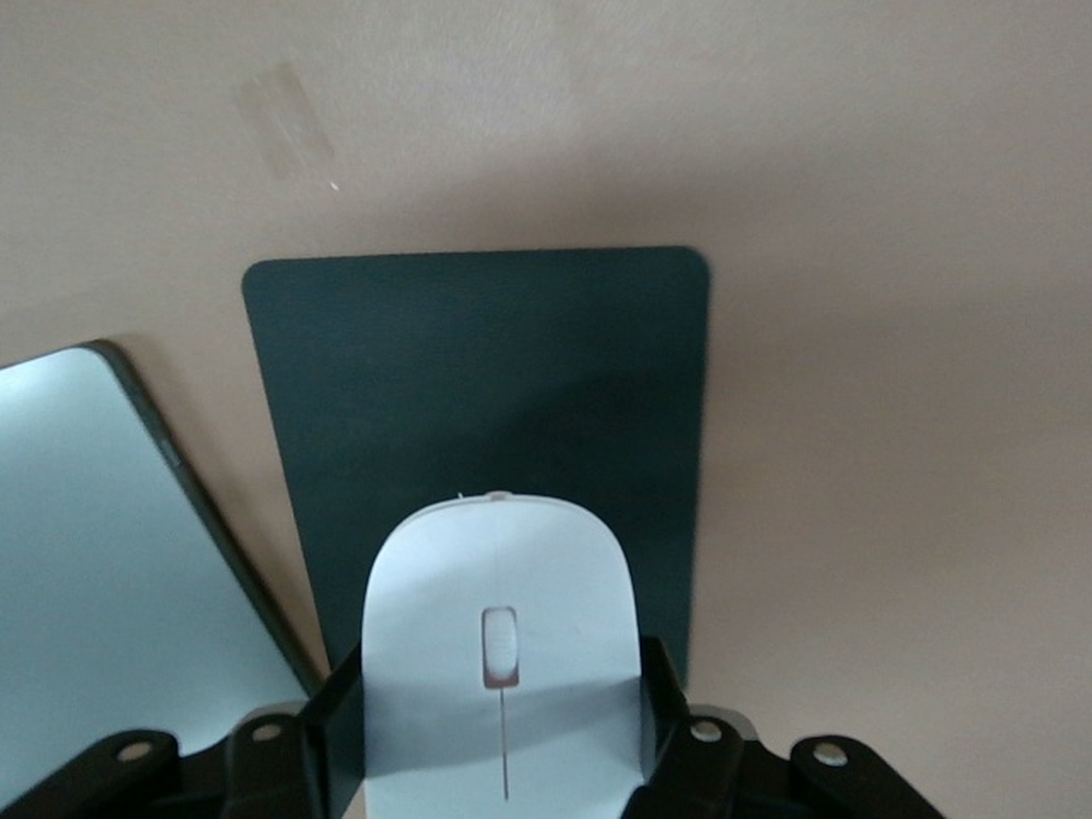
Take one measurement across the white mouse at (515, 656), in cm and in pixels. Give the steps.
Actual span ≈ 5.9 cm
Edge pixels: (362, 660), (638, 654)
Span in pixels = √((638 - 362)² + (660 - 654)²) = 276 px
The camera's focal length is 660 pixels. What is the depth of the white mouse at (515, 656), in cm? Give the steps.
Distance = focal length × actual span / span in pixels = 660 × 5.9 / 276 = 14.1 cm
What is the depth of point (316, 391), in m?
0.242
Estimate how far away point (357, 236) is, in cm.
21.9
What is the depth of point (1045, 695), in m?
0.301
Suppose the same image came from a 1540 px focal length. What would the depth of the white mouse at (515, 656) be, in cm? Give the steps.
Distance = focal length × actual span / span in pixels = 1540 × 5.9 / 276 = 32.9 cm
